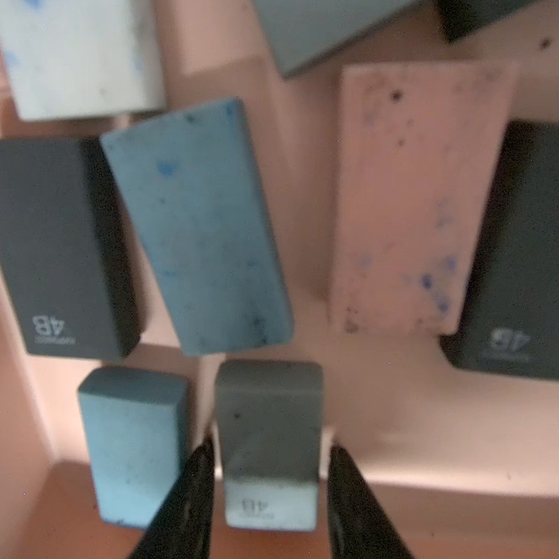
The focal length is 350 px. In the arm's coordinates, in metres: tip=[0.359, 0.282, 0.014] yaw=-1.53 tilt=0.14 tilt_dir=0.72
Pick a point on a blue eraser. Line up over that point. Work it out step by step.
Blue eraser: pixel (133, 448)
Spot straight below the gripper: (278, 463)
Gap right in the image ≈ -0.036 m
Gap up in the image ≈ 0.011 m
Image right, in the arm's axes = (cos(yaw), sin(yaw)) = (cos(-1.53), sin(-1.53)) = (0.041, -0.999)
Image up, in the arm's axes = (-sin(yaw), cos(yaw)) = (0.999, 0.041)
Move = gap right × image right + gap up × image up = -0.036 × (0.041, -0.999) + 0.011 × (0.999, 0.041) = (0.010, 0.036) m
Goal = tip + move = (0.359, 0.282) + (0.010, 0.036) = (0.369, 0.318) m
Distance to move = √(0.010² + 0.036²) = 0.037 m
Lined up to begin with (within 0.02 m)? 0.037 ≥ 0.02, so no
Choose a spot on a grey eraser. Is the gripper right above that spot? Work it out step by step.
Grey eraser: pixel (269, 438)
Spot straight below the gripper: (278, 463)
Gap right in the image ≈ -0.001 m
Gap up in the image ≈ 0.017 m
Image right, in the arm's axes = (cos(yaw), sin(yaw)) = (cos(-1.53), sin(-1.53)) = (0.041, -0.999)
Image up, in the arm's axes = (-sin(yaw), cos(yaw)) = (0.999, 0.041)
Move = gap right × image right + gap up × image up = -0.001 × (0.041, -0.999) + 0.017 × (0.999, 0.041) = (0.017, 0.002) m
Goal = tip + move = (0.359, 0.282) + (0.017, 0.002) = (0.376, 0.284) m
Distance to move = √(0.017² + 0.002²) = 0.017 m
Lined up (within 0.02 m)? 0.017 < 0.02, so yes
